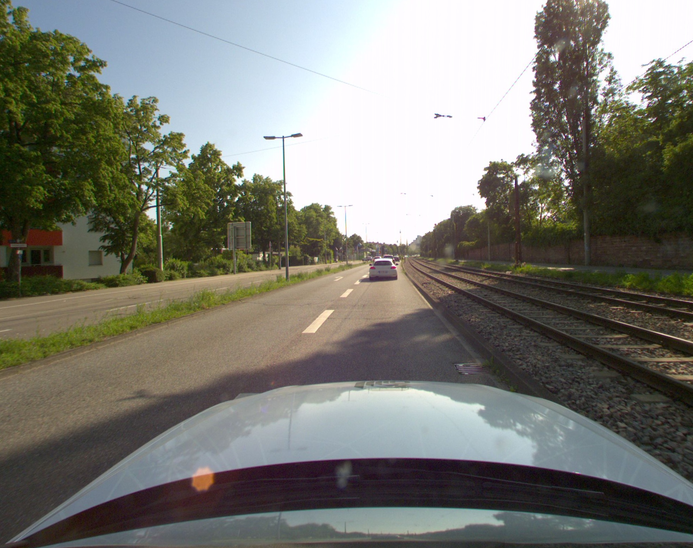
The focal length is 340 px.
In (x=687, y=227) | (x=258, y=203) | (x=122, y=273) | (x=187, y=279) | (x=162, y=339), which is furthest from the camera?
(x=258, y=203)

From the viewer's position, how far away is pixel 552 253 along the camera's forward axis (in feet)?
96.3

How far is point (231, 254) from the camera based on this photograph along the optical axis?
41.6m

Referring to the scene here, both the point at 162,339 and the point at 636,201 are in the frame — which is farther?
the point at 636,201

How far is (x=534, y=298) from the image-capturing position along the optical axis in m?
9.22

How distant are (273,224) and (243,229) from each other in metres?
20.6

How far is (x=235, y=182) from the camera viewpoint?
4916 centimetres

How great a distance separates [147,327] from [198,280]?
2458cm

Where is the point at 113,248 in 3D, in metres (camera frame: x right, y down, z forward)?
(-16.46, -1.85, 25.95)

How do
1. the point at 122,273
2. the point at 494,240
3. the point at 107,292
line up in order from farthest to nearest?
1. the point at 494,240
2. the point at 122,273
3. the point at 107,292

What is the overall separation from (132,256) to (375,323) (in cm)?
2391

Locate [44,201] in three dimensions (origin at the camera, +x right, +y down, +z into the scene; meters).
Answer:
(-15.11, -3.68, 18.52)

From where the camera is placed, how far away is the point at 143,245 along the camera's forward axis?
26852mm

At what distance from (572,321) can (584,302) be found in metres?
2.59

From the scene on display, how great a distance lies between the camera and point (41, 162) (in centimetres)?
1709

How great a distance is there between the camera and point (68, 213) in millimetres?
18763

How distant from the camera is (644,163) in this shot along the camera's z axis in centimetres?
1794

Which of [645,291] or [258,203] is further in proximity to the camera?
[258,203]

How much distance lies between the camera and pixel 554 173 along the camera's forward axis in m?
25.9

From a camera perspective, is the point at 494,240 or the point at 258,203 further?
the point at 258,203

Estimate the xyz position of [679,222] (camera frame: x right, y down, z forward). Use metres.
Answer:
(16.14, -2.43, 14.86)

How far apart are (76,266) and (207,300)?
24.5 m

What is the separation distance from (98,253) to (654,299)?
3568cm
